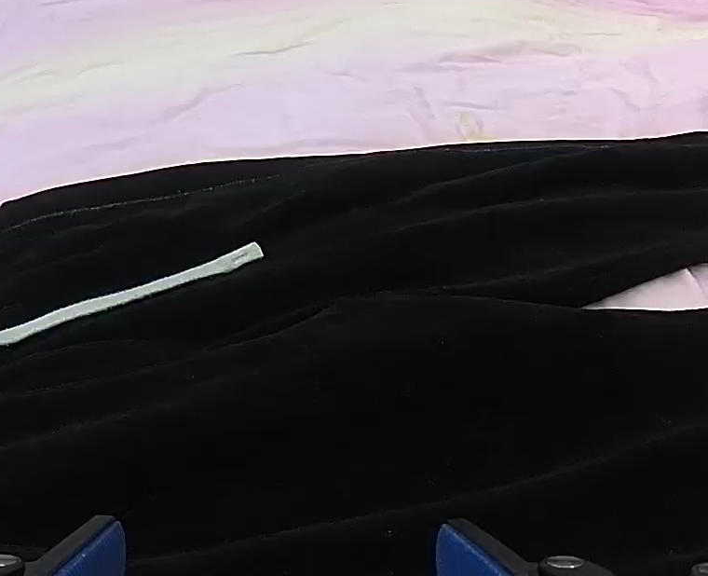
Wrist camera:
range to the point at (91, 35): 0.880m
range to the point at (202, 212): 0.529m
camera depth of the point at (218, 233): 0.509m
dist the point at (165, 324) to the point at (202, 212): 0.126m
